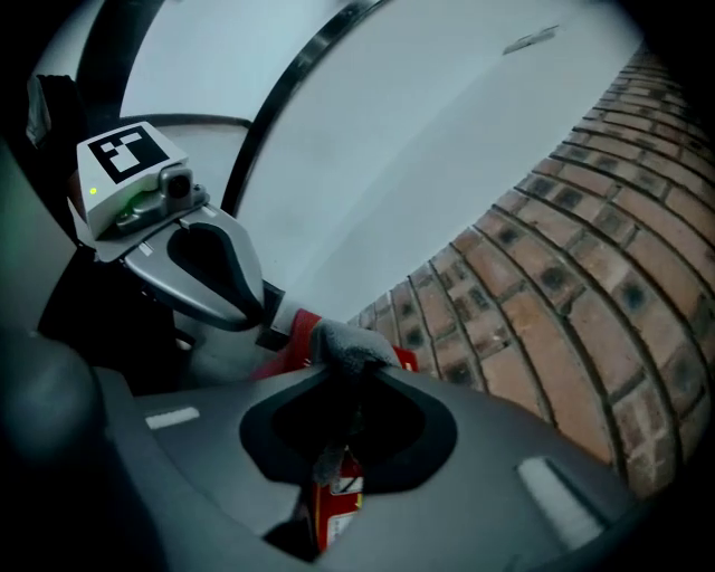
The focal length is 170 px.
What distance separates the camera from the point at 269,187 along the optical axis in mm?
439

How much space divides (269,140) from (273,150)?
1.19 inches

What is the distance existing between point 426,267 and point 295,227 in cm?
40.8

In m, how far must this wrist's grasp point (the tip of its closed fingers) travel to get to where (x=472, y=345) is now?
0.198

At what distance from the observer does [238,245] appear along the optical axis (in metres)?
0.117

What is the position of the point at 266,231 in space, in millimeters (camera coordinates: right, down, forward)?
(-307, -173, 528)

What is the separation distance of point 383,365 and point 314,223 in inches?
19.10

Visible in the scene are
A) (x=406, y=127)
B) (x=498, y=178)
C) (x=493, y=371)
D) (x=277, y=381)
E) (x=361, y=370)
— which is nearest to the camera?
(x=277, y=381)

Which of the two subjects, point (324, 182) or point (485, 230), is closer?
point (485, 230)

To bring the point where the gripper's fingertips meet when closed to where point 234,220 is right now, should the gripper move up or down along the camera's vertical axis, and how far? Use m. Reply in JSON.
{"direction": "up", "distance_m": 0.107}

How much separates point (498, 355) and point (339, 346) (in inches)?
8.16

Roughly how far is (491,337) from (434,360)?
0.304 feet

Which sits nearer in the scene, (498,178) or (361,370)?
(361,370)

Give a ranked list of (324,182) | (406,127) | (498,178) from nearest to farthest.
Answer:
1. (498,178)
2. (406,127)
3. (324,182)

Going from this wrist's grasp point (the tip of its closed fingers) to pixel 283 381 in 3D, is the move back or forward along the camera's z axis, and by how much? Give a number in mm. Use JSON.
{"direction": "back", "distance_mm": 35}

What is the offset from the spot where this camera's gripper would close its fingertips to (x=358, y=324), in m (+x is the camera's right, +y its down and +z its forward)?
(0.013, 0.068, 0.367)

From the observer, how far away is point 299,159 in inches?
15.18

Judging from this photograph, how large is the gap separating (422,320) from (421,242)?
0.166m

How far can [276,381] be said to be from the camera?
0.071 meters

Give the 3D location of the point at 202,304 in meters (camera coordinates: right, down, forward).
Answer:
(-0.092, 0.013, 0.081)

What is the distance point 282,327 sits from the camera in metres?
0.583

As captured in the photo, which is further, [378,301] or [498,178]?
[378,301]

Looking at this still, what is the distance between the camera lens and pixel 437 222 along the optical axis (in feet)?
1.060

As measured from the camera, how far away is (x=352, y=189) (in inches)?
16.56

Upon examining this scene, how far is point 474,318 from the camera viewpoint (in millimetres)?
218

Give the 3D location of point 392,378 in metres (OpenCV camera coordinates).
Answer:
(0.020, 0.051, 0.082)

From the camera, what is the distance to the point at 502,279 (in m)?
0.206
